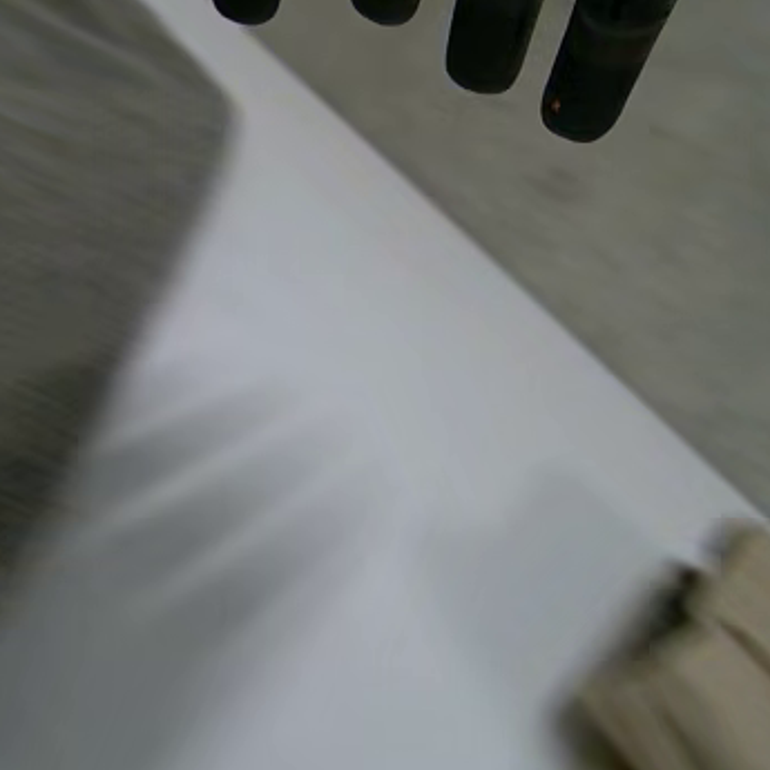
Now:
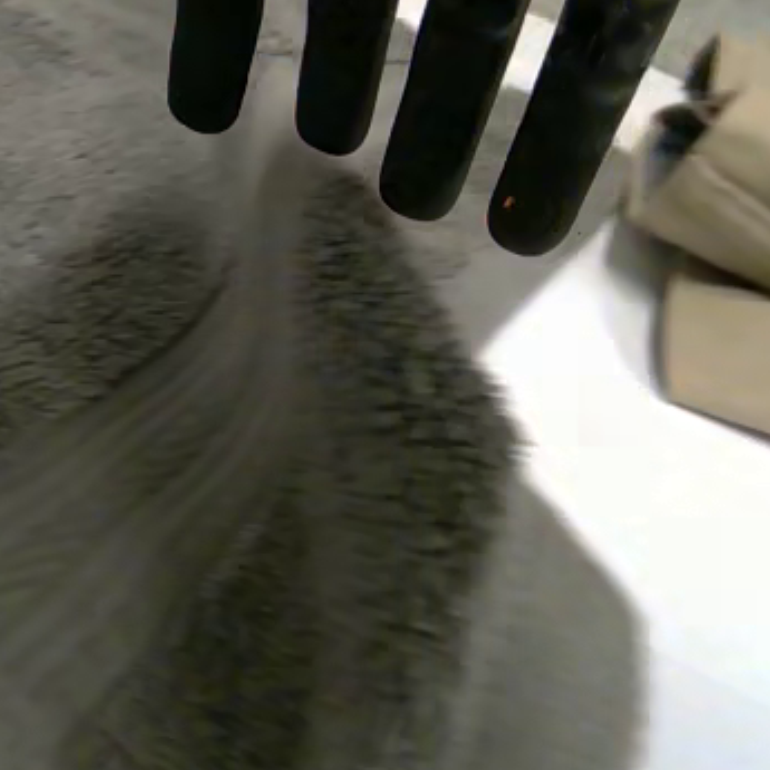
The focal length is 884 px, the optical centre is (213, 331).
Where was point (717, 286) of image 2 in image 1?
out of view
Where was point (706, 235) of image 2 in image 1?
[631, 754]
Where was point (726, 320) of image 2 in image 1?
out of view
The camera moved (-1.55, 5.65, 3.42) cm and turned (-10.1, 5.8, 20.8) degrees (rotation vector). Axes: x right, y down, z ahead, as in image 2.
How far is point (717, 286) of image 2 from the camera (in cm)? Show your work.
In image 1: out of view, so can't triangulate
Depth by eye ≈ 25.0 cm
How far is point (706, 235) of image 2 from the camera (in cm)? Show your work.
In image 1: (631, 754)
Lens distortion: small
With the camera's turn undone = (631, 754) rotated by (10.1, -5.8, -20.8) degrees = (594, 424)
Shift in y = 424 - 235 = 189 px
Pixels from centre = 424 - 331 = 93 px
Depth = (focal length * move down - pixels from centre * move ahead) / shift = (884 * 5.65 - 93 * 3.42) / 189 = (4994.6 - 318.06) / 189 = 4676.54 / 189 = 24.7 cm
